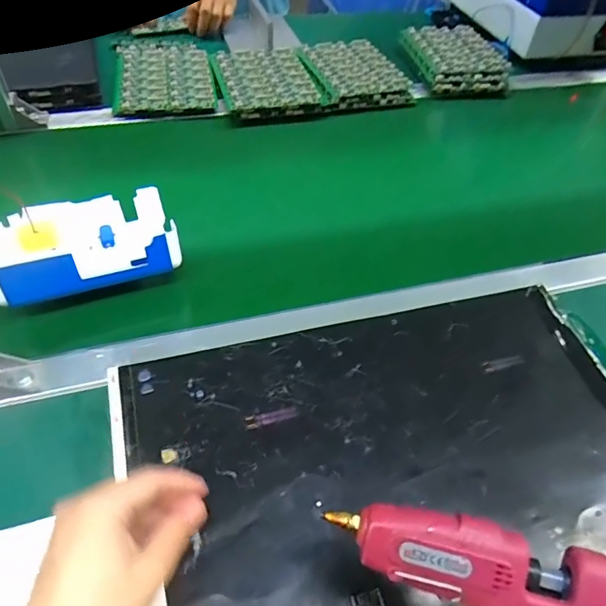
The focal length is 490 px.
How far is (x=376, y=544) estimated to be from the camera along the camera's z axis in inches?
11.55

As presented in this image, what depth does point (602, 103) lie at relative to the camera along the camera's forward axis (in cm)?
109.8

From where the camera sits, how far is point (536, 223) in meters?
1.443

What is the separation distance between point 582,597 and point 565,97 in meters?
1.101

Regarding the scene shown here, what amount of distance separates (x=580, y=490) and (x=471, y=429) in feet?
0.352

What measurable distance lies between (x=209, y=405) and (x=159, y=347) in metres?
0.086

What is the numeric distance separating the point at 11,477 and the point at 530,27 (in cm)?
106.7

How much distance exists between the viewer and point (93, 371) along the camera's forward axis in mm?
469

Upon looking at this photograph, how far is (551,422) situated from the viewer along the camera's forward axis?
1.576 ft

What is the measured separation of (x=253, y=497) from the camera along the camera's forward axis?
1.340 ft

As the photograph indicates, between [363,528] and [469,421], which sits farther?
[469,421]

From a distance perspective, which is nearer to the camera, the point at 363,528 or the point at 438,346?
the point at 363,528

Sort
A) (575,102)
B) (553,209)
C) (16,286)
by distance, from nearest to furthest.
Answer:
(16,286) → (575,102) → (553,209)

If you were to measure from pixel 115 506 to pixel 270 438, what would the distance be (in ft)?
0.594

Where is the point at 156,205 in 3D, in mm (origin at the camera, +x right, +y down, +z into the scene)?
(-177, -117, 590)

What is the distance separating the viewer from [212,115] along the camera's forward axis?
0.774 m

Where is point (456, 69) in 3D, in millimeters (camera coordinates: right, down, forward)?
(273, -416, 868)

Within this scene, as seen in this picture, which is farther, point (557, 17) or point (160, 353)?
point (557, 17)

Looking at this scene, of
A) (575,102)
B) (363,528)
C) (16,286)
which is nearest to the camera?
(363,528)

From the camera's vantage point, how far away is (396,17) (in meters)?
1.008

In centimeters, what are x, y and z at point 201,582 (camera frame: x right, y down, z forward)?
(-7.7, 21.1, 37.0)

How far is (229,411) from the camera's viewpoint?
0.454 metres

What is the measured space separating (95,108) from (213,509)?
627 mm
